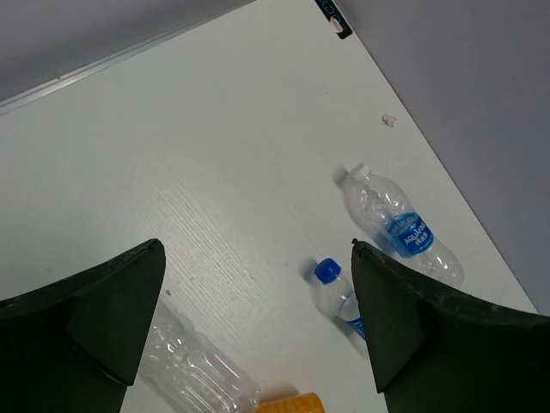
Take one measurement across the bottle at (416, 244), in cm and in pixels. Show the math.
Physical span ≈ 23.8 cm
Edges: (348, 175), (458, 286)
Apparent span = √((458 - 348)² + (286 - 175)²) = 156 px
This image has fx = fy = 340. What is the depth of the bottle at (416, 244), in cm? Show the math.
Distance = focal length × physical span / apparent span = 340 × 23.8 / 156 = 51.9 cm
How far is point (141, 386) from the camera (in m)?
0.348
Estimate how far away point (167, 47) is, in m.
0.425
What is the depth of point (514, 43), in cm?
42.2
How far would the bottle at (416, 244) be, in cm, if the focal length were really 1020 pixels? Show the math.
Distance = focal length × physical span / apparent span = 1020 × 23.8 / 156 = 155.6 cm
